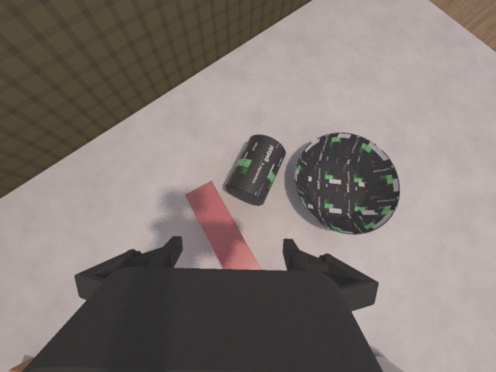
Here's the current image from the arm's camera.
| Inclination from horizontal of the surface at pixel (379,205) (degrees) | 51 |
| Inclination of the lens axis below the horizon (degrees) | 75 |
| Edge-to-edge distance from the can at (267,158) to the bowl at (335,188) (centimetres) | 2.5 |
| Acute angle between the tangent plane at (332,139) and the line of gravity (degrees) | 31 |
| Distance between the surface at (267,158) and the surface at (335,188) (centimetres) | 15.8 |
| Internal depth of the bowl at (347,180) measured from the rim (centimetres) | 4.7 |
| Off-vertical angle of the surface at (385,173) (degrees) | 34 |
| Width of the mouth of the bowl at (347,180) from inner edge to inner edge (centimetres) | 18.3 |
